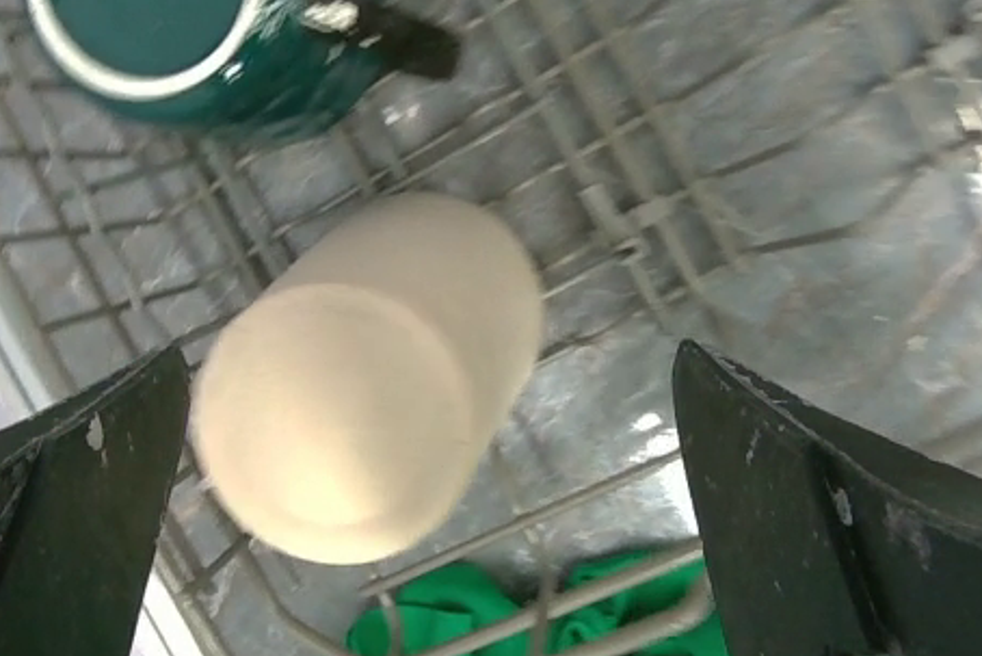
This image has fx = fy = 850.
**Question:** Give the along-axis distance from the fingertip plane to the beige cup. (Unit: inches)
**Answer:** About 0.3 inches

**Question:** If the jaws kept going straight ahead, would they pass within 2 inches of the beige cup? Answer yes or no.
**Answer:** Yes

